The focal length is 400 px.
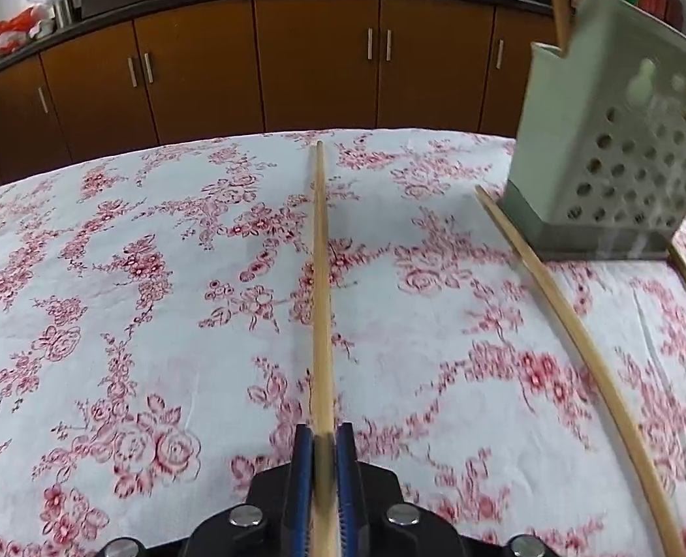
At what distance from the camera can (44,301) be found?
172 mm

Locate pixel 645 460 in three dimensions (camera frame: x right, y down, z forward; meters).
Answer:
(0.120, 0.065, 0.112)

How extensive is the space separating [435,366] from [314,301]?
5.6 cm

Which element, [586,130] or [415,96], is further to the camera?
[415,96]

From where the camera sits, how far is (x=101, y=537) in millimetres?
93

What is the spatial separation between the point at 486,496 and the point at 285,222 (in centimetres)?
16.3

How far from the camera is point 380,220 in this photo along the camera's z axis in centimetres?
21.8

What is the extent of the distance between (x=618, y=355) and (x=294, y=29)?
126.2 centimetres

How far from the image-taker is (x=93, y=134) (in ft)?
3.919

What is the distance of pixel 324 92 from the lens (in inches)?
48.74

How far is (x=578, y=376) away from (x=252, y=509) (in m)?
0.141

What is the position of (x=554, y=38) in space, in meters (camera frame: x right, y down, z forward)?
(0.743, -0.877, 1.096)

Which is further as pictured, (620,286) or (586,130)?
(620,286)

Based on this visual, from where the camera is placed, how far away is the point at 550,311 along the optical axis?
172mm

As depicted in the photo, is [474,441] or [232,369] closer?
[474,441]

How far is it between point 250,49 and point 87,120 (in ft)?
2.057

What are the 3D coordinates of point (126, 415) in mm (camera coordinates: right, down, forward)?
(-81, 49, 129)

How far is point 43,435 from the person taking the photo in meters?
0.117

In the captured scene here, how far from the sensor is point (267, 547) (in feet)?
0.214

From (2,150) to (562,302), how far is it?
1.823 metres

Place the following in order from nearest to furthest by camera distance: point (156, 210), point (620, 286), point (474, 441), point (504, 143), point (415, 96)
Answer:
point (474, 441) < point (620, 286) < point (156, 210) < point (504, 143) < point (415, 96)

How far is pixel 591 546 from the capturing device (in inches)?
3.69

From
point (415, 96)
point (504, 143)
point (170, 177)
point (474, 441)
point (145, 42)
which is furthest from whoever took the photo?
point (415, 96)
